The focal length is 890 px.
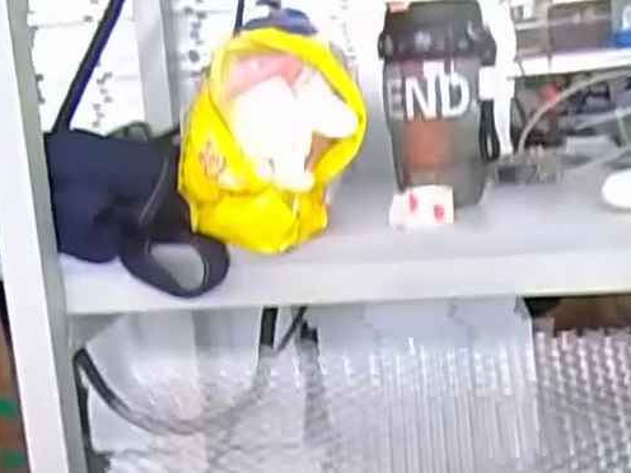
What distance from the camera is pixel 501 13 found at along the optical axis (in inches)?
38.24

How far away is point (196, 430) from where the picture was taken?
100.2 centimetres

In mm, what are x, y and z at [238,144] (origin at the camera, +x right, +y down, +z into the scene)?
(-50, -59, 573)

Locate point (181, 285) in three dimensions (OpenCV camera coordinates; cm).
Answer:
(-9.0, 3.3, 59.4)

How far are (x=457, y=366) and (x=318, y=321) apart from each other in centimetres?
17.1

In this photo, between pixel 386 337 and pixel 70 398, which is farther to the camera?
pixel 386 337

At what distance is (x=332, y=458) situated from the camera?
1034mm

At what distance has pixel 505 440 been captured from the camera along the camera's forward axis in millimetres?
1008

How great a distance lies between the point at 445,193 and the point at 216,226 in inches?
6.40

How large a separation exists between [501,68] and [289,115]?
478 mm

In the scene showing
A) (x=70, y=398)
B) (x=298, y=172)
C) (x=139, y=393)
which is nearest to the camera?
(x=298, y=172)

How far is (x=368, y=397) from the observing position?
3.445ft

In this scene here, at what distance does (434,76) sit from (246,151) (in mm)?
177

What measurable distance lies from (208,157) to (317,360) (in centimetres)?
51.5

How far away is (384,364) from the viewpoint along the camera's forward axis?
1056 millimetres

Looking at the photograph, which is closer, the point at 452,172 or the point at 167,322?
the point at 452,172

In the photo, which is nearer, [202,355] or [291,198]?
[291,198]

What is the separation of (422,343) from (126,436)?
356 millimetres

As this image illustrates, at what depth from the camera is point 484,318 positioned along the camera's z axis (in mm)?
1043

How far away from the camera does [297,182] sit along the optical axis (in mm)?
589

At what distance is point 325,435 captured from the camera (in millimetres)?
1039

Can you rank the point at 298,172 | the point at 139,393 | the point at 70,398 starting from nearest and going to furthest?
the point at 298,172 → the point at 70,398 → the point at 139,393

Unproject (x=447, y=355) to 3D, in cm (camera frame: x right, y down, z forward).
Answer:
(15.5, 14.0, 104.8)
